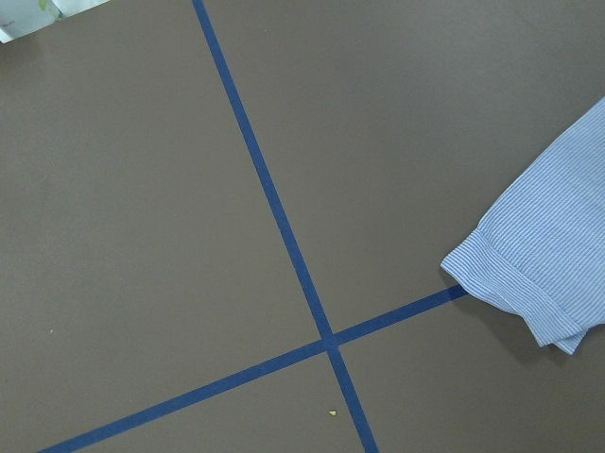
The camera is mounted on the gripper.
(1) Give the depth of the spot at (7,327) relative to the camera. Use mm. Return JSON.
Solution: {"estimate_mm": 385}
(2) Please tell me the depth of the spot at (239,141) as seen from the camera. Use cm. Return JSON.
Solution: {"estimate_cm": 40.6}
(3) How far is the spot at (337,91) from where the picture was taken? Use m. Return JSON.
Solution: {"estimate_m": 0.409}
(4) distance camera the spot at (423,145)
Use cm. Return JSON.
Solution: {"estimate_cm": 38.9}
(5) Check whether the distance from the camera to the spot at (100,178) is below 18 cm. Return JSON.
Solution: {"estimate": false}
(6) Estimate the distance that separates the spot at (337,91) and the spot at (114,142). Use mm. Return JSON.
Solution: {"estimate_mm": 217}
